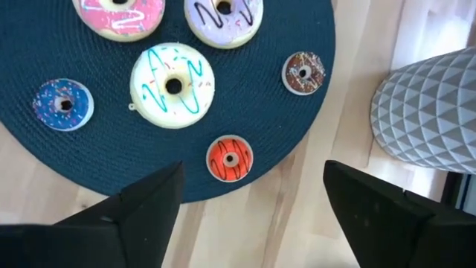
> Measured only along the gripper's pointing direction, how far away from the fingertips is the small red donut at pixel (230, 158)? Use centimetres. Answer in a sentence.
Ignoring sideways offset, the small red donut at pixel (230, 158) is ahead of the fingertips along the gripper's pointing direction by 13 centimetres.
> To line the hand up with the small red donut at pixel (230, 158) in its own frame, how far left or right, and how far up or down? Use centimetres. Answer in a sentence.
The sideways and vertical offset from the gripper's axis to the small red donut at pixel (230, 158) is 2 centimetres left and 6 centimetres down.
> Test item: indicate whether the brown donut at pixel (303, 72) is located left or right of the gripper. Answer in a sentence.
In the photo, the brown donut at pixel (303, 72) is found to the right of the gripper.
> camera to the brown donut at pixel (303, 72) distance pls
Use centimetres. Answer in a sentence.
The brown donut at pixel (303, 72) appears at a camera distance of 27 centimetres.
